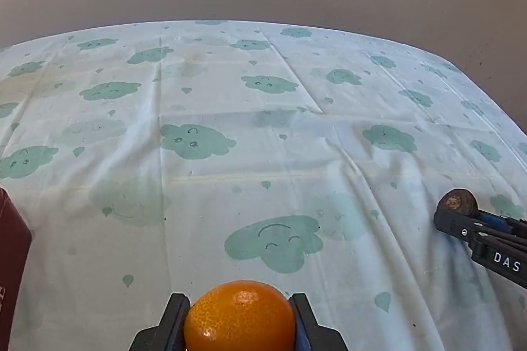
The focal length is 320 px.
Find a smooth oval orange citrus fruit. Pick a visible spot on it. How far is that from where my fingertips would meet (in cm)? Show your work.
Where the fingertips would meet: at (238, 304), depth ≈ 13.1 cm
Smooth oval orange citrus fruit: at (239, 330), depth ≈ 9.2 cm
Ahead = object depth − fingertip depth = 9.2 − 13.1 = -3.9 cm
Right of the fingertips ≈ 0.0 cm
Down from the fingertips ≈ -0.2 cm
Straight-line distance = √(ahead² + right² + down²) = √((-3.9)² + 0.0² + (-0.2)²) = 3.9 cm
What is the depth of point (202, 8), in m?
0.64
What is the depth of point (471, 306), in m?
0.19
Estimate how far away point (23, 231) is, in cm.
18.1
